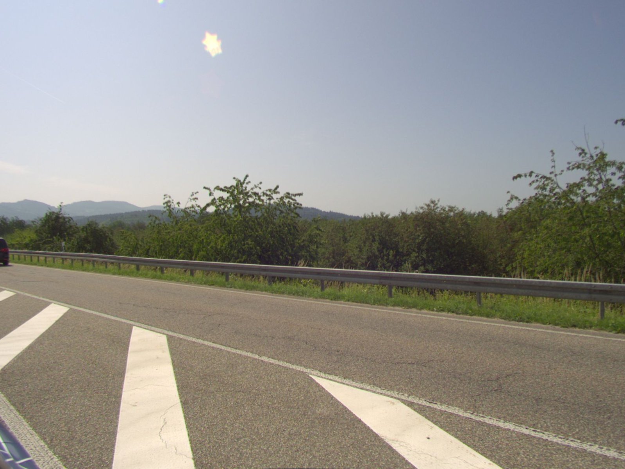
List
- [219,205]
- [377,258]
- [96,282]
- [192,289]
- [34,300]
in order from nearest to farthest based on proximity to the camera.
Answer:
[34,300] < [192,289] < [96,282] < [219,205] < [377,258]

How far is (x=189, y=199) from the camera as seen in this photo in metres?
28.7

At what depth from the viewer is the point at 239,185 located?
21775 mm

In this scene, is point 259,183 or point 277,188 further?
point 259,183

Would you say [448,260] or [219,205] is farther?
[448,260]

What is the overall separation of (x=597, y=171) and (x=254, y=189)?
1742 centimetres

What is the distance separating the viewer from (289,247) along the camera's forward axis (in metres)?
23.0

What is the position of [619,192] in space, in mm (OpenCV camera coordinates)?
(8900, -1174, 11565)

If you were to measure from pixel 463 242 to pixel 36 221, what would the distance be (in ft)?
159

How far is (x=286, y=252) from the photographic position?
24.1 m

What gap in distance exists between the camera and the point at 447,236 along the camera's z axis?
27.7 meters

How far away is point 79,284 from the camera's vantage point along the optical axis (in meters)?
13.2

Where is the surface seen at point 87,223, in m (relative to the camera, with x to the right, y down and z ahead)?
(-23.88, -1.15, 40.73)

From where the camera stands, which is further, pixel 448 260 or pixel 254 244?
pixel 448 260

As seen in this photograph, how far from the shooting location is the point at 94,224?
135 feet

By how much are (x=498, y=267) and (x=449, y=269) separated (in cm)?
380

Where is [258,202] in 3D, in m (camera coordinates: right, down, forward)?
(-3.55, -2.06, 25.64)

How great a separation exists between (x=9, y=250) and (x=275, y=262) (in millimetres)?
14732

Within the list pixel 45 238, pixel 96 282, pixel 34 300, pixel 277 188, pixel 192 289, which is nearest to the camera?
pixel 34 300

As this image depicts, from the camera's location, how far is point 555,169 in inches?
548

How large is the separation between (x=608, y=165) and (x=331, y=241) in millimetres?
22801

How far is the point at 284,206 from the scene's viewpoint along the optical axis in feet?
75.4

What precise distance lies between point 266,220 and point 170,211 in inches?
420
